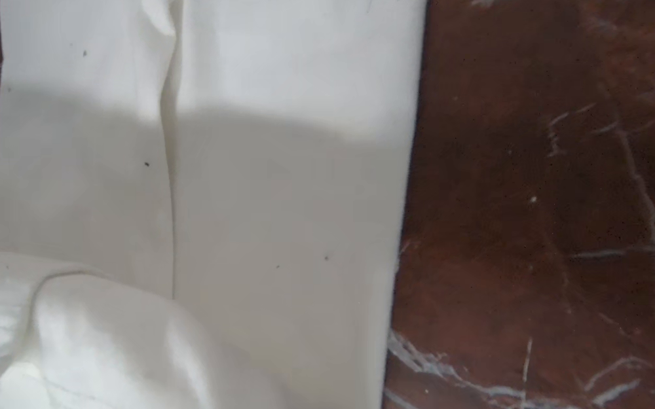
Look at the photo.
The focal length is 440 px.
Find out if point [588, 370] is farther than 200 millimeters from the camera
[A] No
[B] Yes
A
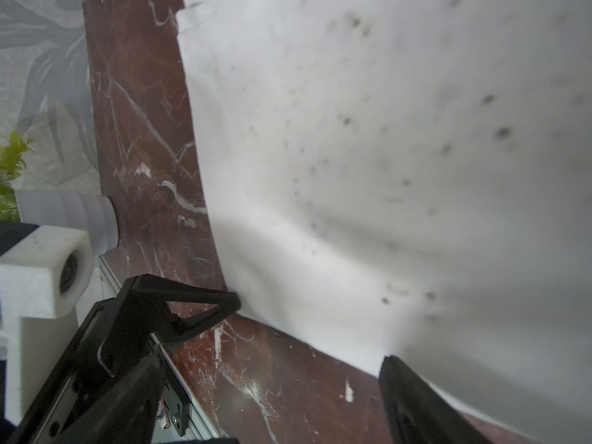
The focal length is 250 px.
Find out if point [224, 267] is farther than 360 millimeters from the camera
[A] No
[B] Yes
A
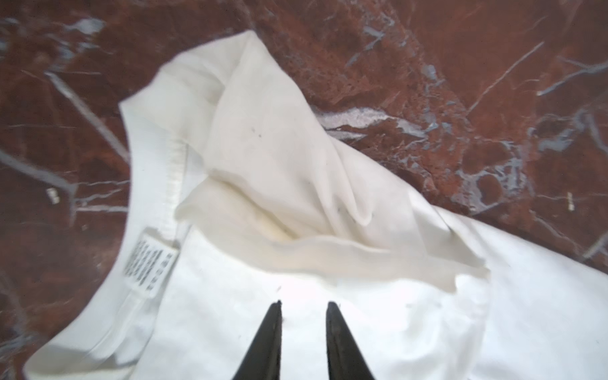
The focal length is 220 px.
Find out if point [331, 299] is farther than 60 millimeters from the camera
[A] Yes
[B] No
A
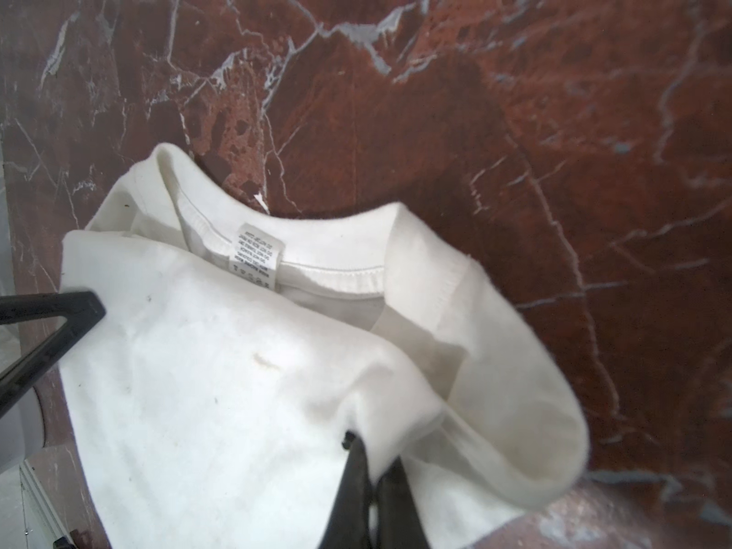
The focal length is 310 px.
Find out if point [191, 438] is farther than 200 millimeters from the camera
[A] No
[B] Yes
A
